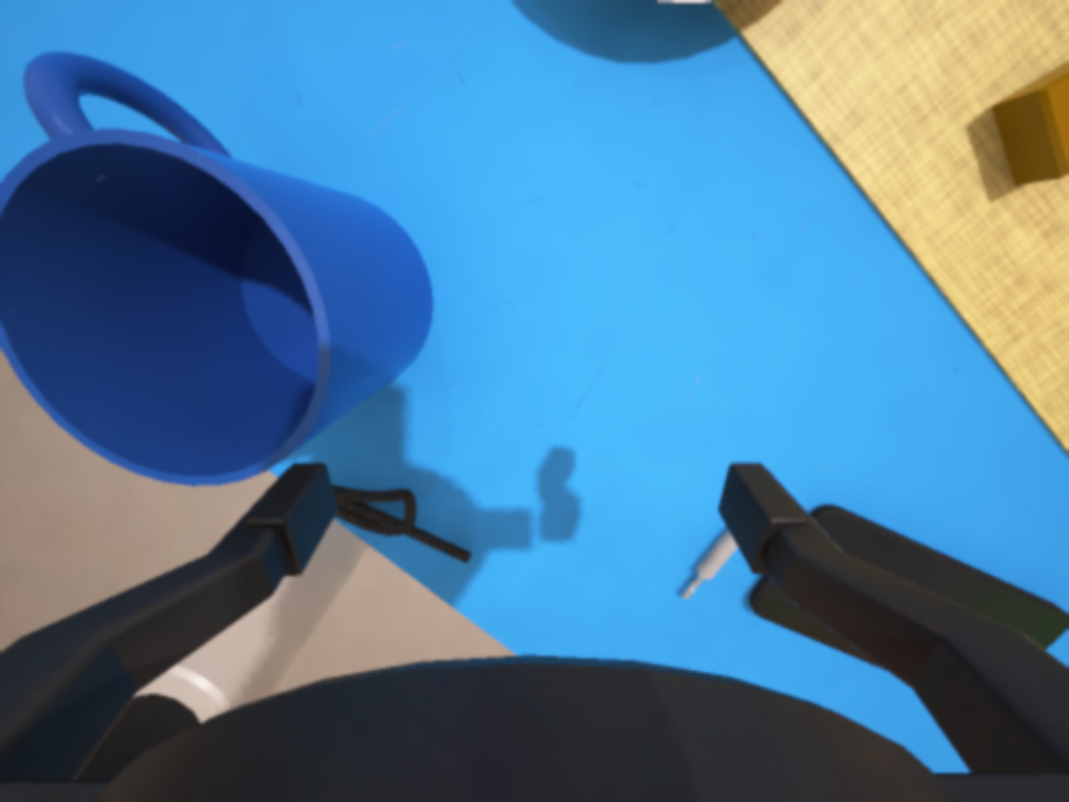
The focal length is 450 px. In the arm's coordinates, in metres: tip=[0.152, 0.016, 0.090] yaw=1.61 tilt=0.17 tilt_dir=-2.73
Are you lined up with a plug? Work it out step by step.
Plug: pixel (713, 562)
Where the gripper would land: (543, 377)
Error right in the image ≈ 0.087 m
Error up in the image ≈ -0.093 m
Image right, in the arm's axes = (cos(yaw), sin(yaw)) = (cos(1.61), sin(1.61)) = (-0.039, 0.999)
Image up, in the arm's axes = (-sin(yaw), cos(yaw)) = (-0.999, -0.039)
Move = error right × image right + error up × image up = 0.087 × (-0.039, 0.999) + (-0.093) × (-0.999, -0.039) = (0.090, 0.091) m
Goal = tip + move = (0.152, 0.016) + (0.090, 0.091) = (0.242, 0.107) m
Length of the move = √(0.090² + 0.091²) = 0.128 m
Lined up (within 0.02 m)? 0.128 ≥ 0.02, so no
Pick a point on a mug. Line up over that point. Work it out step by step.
Mug: pixel (191, 287)
Where the gripper would land: (543, 377)
Error right in the image ≈ -0.135 m
Error up in the image ≈ 0.042 m
Image right, in the arm's axes = (cos(yaw), sin(yaw)) = (cos(1.61), sin(1.61)) = (-0.039, 0.999)
Image up, in the arm's axes = (-sin(yaw), cos(yaw)) = (-0.999, -0.039)
Move = error right × image right + error up × image up = -0.135 × (-0.039, 0.999) + 0.042 × (-0.999, -0.039) = (-0.037, -0.137) m
Goal = tip + move = (0.152, 0.016) + (-0.037, -0.137) = (0.115, -0.121) m
Length of the move = √((-0.037)² + (-0.137)²) = 0.142 m
Lined up already (within 0.02 m)? 0.142 ≥ 0.02, so no
